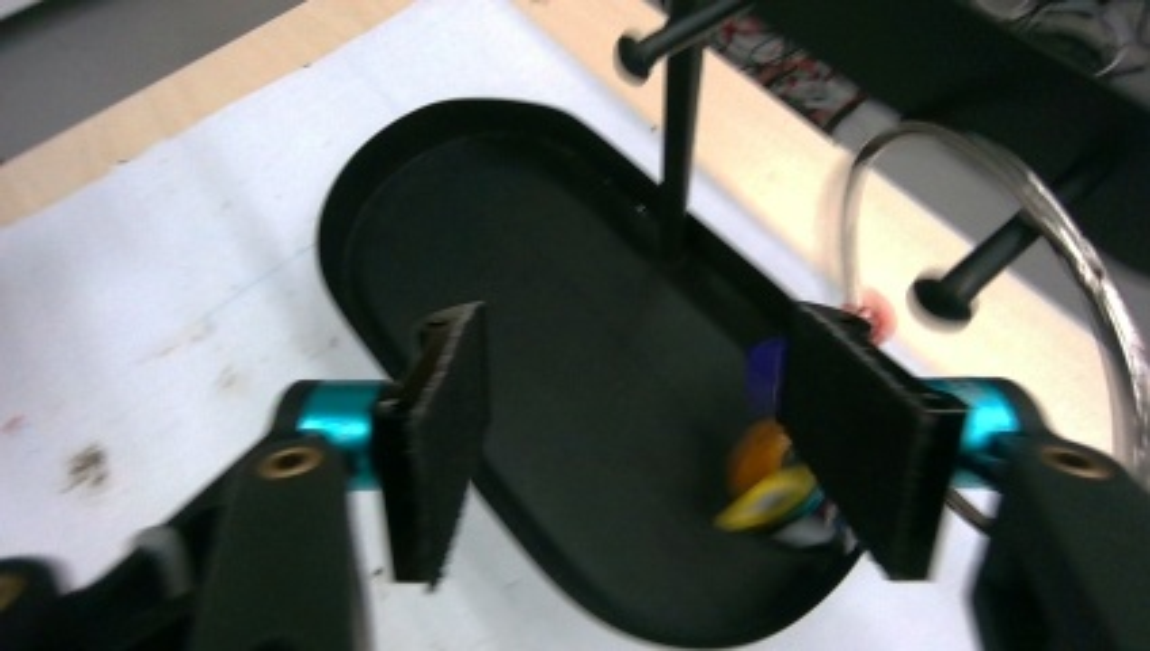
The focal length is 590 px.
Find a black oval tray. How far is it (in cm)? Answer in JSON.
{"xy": [489, 210], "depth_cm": 32.2}
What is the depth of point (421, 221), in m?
0.324
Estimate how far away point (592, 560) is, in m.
0.243
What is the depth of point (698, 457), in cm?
25.7
